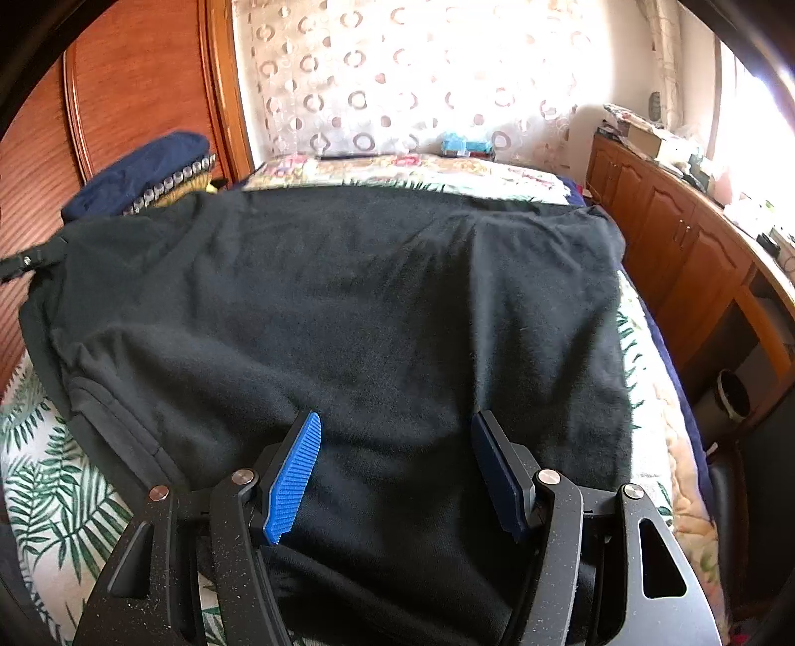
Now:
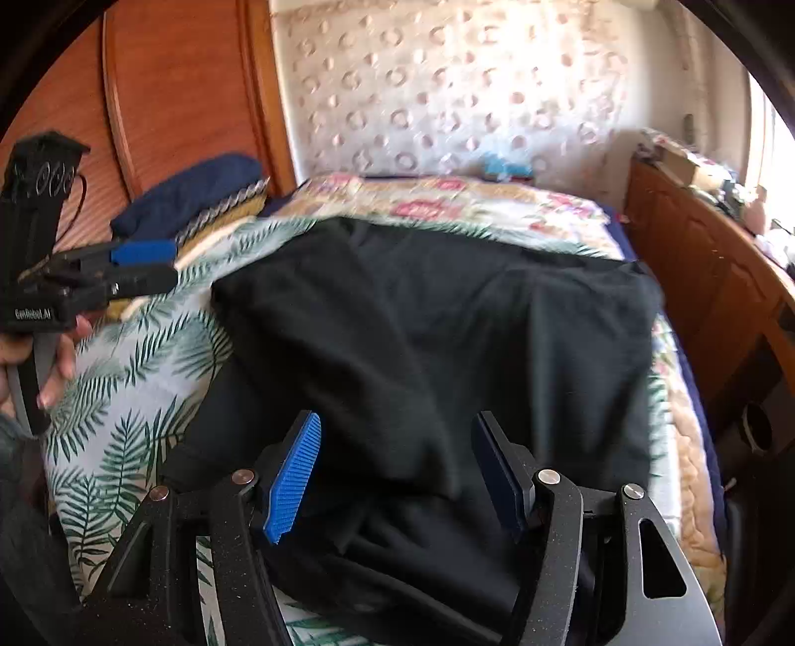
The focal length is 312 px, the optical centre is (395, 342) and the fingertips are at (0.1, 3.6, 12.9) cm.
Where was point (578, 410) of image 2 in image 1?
[532, 349]
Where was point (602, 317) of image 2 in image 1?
[555, 252]
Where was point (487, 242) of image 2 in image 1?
[429, 193]
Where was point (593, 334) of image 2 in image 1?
[546, 270]
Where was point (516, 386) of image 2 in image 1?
[455, 326]
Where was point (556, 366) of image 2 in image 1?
[503, 302]
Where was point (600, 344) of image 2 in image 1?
[554, 280]
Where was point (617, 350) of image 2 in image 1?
[575, 286]
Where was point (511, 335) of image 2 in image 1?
[447, 272]
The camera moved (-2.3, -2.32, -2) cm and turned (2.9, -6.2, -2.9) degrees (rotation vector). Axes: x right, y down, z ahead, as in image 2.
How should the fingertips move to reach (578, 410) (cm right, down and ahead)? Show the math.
Same point in image 1: (532, 349)
Lens distortion: too large to triangulate
Depth by eye ≈ 13.8 cm
Right of the camera ≈ 9.4 cm
Down from the camera ≈ 3.5 cm
Offset = (right, down, depth) - fingertips = (9.4, 3.5, 13.8) - (0.1, 3.6, 12.9) = (9.3, -0.1, 0.9) cm
Between the fingers? no
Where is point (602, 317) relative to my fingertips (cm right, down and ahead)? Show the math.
Same point in image 1: (555, 252)
Lens distortion: too large to triangulate
Depth by eye ≈ 17.6 cm
Right of the camera ≈ 14.0 cm
Down from the camera ≈ -1.7 cm
Offset = (right, down, depth) - fingertips = (14.0, -1.7, 17.6) - (0.1, 3.6, 12.9) = (13.9, -5.3, 4.7) cm
Between the fingers? no
